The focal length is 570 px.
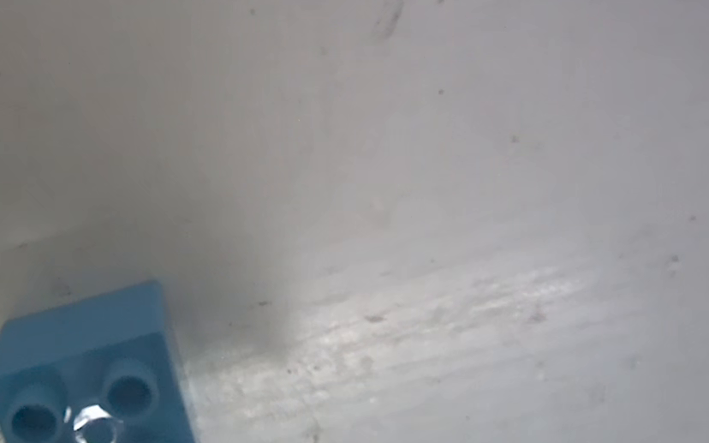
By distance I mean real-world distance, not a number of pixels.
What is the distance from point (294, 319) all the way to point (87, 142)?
52mm

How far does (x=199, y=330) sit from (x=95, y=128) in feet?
0.14

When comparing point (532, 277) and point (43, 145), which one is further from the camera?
point (532, 277)

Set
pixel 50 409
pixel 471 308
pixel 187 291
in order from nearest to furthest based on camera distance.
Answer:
pixel 50 409
pixel 187 291
pixel 471 308

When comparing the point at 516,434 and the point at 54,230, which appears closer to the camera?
the point at 54,230

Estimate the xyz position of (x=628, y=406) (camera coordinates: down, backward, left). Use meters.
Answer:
(0.038, -0.151, -0.057)

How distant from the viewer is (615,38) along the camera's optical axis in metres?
0.12

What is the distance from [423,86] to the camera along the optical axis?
4.35 inches

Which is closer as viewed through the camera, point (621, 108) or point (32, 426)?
point (32, 426)

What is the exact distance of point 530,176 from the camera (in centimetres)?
12.4

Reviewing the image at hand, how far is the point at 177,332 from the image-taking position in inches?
4.34

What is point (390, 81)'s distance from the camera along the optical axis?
108 millimetres

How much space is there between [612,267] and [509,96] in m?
0.04

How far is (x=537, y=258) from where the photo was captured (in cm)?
13.0

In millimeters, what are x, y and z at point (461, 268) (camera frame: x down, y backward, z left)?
(9, -126, -19)

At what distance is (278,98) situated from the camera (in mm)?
102

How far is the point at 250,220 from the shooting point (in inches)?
4.24

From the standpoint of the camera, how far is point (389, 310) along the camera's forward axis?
0.12m

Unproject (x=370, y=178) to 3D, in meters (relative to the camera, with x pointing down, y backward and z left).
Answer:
(-0.007, -0.113, -0.002)

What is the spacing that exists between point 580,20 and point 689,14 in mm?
20

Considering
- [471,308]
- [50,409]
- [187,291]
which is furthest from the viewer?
[471,308]

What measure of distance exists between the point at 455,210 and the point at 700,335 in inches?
2.54

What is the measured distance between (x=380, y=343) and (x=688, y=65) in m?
0.07
